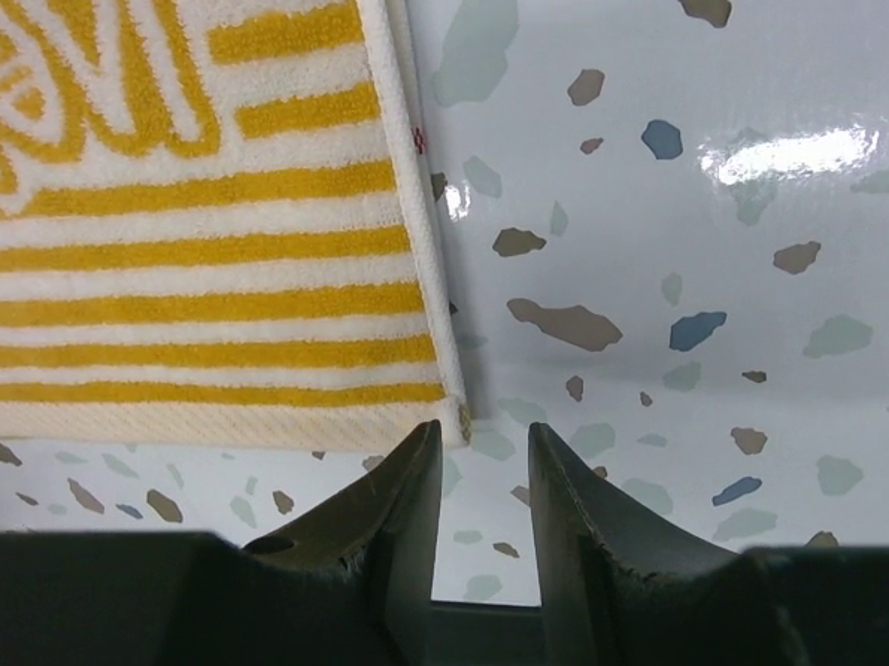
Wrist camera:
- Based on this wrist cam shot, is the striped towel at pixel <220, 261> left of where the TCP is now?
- yes
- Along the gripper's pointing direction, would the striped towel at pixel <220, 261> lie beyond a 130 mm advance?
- no
